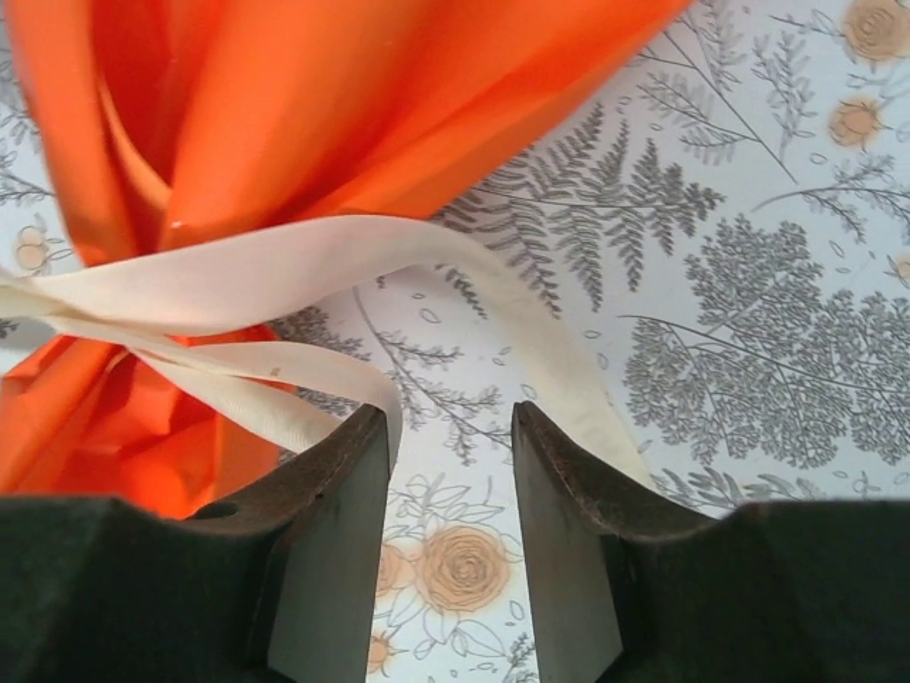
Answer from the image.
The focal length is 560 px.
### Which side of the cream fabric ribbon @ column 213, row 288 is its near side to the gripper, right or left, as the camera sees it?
Right.

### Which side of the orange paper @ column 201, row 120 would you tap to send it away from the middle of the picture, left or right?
Right.

